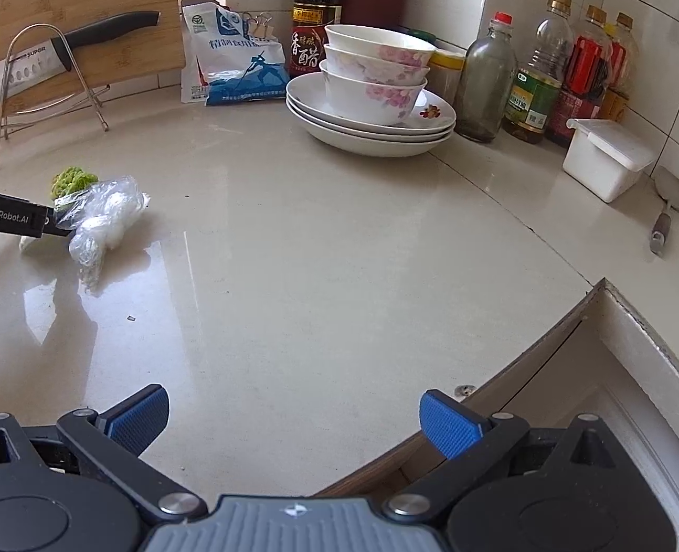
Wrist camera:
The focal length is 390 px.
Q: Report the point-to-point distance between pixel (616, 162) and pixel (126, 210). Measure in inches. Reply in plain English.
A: Around 20.7 inches.
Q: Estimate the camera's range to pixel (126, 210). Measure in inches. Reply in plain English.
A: Roughly 9.0 inches.
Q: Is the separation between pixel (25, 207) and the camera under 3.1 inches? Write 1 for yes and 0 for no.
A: 0
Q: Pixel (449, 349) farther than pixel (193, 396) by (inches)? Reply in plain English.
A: 1.8 inches.
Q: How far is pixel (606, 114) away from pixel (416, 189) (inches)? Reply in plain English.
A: Looks like 20.9 inches.
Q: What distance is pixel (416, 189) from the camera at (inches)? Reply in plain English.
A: Around 13.5 inches.
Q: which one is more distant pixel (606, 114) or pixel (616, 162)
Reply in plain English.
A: The farther one is pixel (606, 114).
